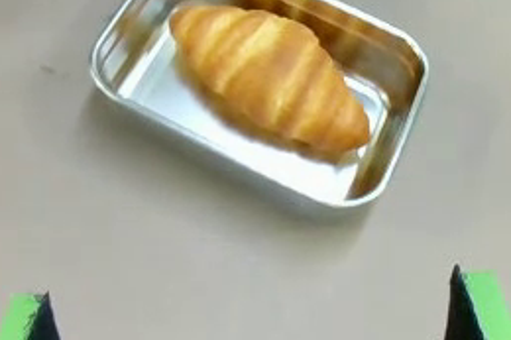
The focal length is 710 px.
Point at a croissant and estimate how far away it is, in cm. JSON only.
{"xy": [262, 65], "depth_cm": 43.4}
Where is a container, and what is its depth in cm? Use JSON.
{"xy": [384, 65], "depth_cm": 47.0}
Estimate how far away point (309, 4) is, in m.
0.466
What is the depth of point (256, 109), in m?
0.439
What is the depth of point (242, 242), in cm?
42.4
